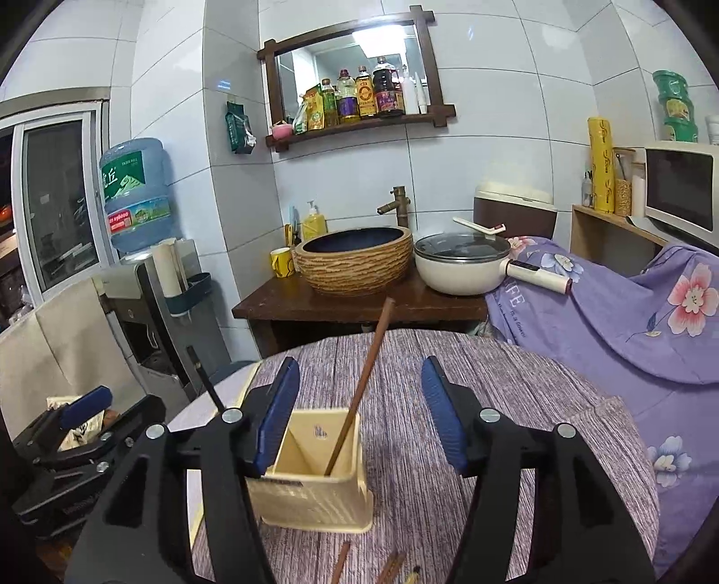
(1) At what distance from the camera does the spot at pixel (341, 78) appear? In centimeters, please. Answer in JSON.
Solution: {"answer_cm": 82.6}
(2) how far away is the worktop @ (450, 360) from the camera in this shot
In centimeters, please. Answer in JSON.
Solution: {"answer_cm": 48.4}
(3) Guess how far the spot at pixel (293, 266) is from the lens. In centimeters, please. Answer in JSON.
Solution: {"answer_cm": 110.8}
